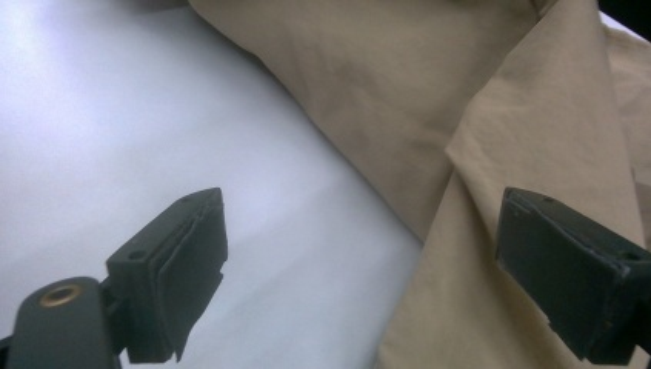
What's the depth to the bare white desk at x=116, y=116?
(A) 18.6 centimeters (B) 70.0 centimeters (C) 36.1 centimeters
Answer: A
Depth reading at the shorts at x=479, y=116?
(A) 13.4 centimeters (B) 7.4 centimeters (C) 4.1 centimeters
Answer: A
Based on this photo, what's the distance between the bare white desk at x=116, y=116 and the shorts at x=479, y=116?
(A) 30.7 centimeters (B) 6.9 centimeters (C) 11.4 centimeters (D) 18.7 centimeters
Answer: D
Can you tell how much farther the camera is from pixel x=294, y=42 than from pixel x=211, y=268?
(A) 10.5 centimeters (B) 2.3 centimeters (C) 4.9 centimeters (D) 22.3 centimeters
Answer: A
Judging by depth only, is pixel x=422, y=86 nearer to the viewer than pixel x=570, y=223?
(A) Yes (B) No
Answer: B
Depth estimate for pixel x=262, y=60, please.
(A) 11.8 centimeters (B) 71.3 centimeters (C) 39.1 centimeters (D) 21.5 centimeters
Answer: D
